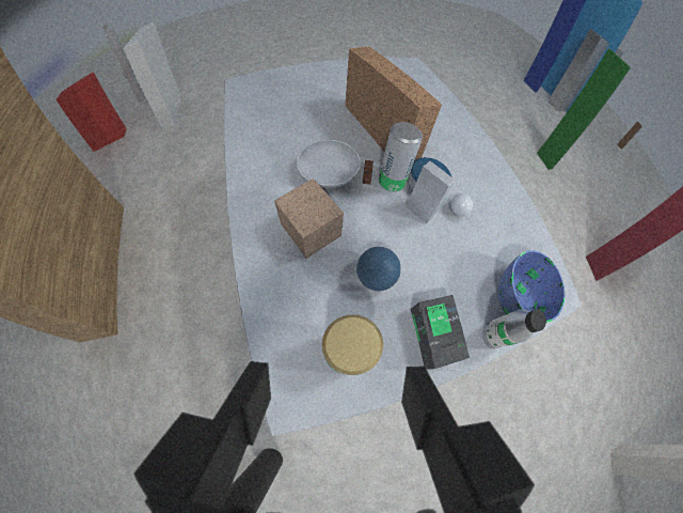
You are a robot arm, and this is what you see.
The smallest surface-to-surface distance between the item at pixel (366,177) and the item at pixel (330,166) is 14mm.
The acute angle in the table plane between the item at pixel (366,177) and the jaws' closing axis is 83 degrees.
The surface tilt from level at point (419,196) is 90 degrees.
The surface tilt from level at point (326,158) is 2 degrees.
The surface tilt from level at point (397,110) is 90 degrees.
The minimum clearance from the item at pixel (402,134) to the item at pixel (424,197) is 29mm.
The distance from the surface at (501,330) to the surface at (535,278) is 171mm.
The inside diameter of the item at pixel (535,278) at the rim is 120mm.
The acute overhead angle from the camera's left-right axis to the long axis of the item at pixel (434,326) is 79 degrees.
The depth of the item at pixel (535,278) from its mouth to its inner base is 64mm.
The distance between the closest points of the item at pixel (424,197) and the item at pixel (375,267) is 109mm.
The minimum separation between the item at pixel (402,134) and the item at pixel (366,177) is 14mm.
